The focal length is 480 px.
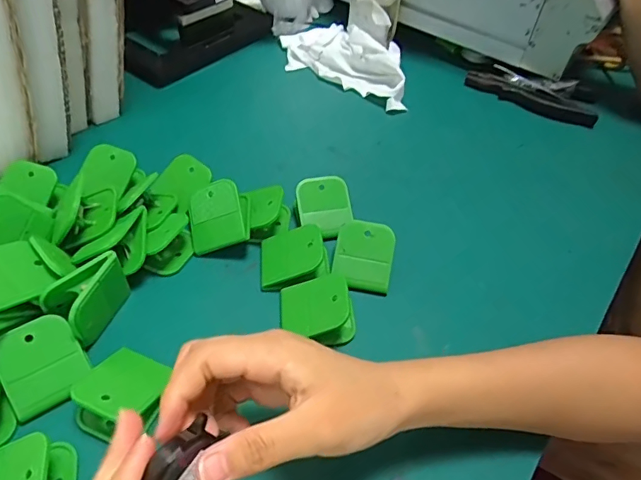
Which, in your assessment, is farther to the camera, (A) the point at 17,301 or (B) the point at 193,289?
(B) the point at 193,289

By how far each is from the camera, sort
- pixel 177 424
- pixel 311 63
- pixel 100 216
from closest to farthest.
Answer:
pixel 177 424, pixel 100 216, pixel 311 63

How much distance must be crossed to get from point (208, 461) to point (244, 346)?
0.053 meters

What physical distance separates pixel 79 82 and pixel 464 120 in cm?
42.5

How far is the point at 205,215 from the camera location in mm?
394

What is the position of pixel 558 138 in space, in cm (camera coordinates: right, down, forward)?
(27.4, -11.7, 54.0)

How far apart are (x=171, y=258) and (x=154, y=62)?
0.283 m

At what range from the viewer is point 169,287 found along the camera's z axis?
1.259ft

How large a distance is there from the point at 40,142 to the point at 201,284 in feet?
0.666

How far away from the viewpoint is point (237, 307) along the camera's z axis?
393 mm

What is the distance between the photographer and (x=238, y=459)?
0.687 ft

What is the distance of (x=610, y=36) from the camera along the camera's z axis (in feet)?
1.825

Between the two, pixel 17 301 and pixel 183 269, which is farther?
pixel 183 269

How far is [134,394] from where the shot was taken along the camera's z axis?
29.2 centimetres

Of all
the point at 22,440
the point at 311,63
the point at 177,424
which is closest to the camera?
the point at 177,424

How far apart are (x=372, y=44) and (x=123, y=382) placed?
0.479 metres

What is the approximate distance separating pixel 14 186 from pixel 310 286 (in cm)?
26.5

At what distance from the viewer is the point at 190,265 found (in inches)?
15.32

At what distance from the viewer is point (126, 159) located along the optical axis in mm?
428

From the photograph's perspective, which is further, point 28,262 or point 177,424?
point 28,262

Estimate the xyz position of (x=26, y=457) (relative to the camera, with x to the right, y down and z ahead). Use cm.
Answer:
(-16.4, 12.2, 26.9)

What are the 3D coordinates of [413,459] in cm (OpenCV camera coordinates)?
(5.9, 14.0, 30.2)

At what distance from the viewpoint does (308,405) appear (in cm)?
22.1
